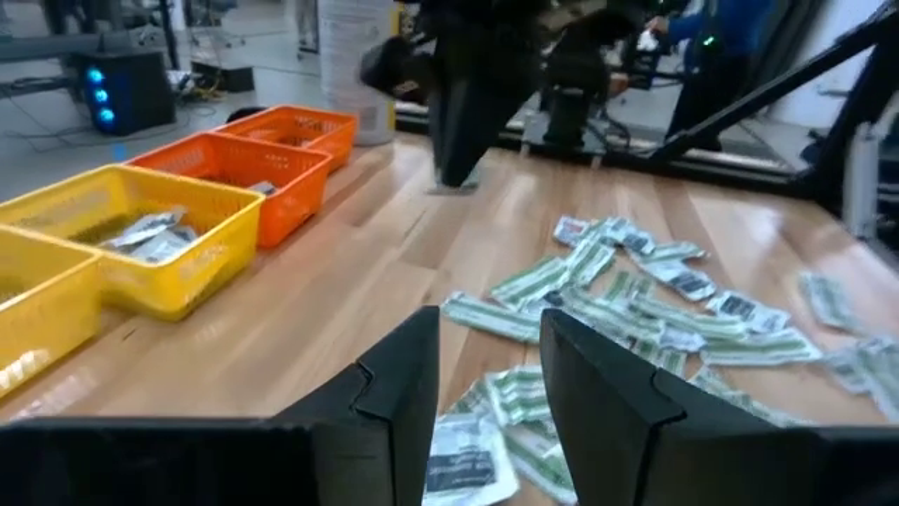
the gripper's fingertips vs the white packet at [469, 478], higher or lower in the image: Higher.
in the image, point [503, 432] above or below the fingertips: Below.
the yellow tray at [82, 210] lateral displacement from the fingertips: 12 inches to the left.
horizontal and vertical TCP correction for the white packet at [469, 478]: 0 inches to the left / 5 inches down.
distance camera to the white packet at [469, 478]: 9 inches.
